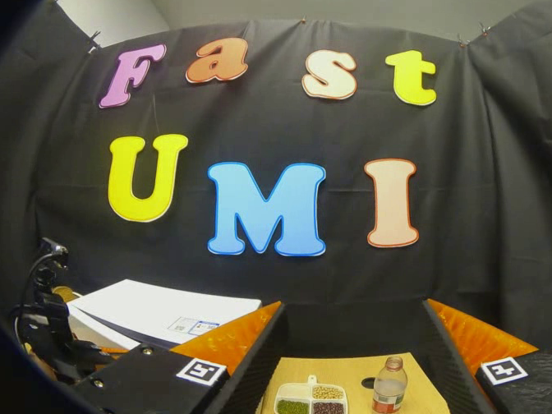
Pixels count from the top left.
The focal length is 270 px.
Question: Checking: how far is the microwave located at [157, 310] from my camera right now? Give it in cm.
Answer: 49.8 cm

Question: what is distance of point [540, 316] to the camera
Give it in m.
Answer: 0.338 m

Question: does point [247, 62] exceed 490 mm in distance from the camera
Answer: yes

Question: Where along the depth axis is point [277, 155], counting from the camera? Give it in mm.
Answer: 786 mm

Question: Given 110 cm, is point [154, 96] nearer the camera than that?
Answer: yes

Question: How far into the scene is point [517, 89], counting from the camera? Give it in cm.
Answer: 45.6 cm

